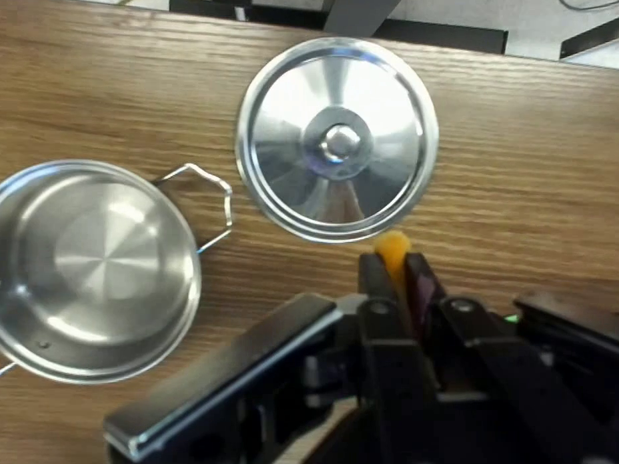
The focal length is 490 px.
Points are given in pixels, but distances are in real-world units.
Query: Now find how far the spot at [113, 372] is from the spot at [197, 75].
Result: 14.3 centimeters
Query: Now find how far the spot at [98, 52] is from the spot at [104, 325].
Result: 13.1 centimeters
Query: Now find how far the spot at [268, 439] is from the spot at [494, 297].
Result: 18.7 centimeters
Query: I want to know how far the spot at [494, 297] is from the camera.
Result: 25.3 centimeters
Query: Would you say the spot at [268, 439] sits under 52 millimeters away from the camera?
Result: no
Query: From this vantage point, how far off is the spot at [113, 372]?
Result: 22.5 centimeters
